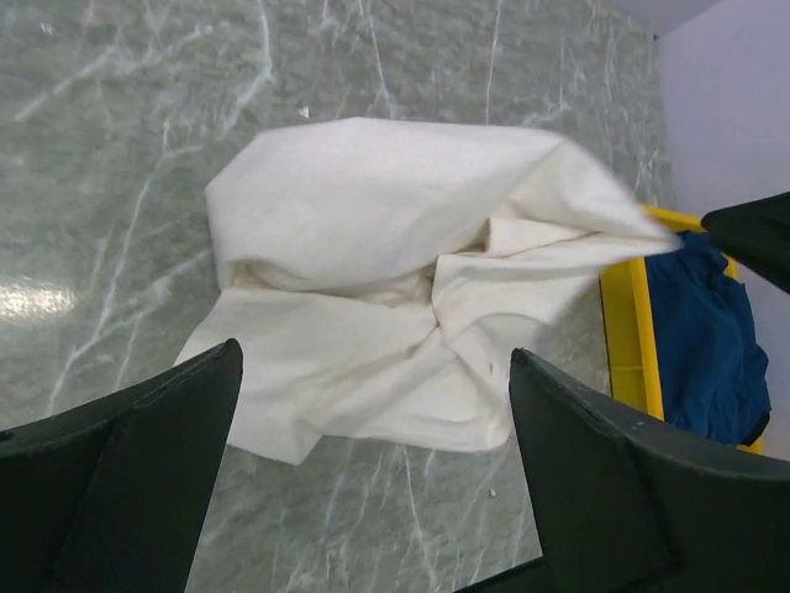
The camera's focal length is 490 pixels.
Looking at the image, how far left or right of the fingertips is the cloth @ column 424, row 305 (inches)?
right by 1.1
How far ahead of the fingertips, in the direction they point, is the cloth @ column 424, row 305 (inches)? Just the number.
6.4
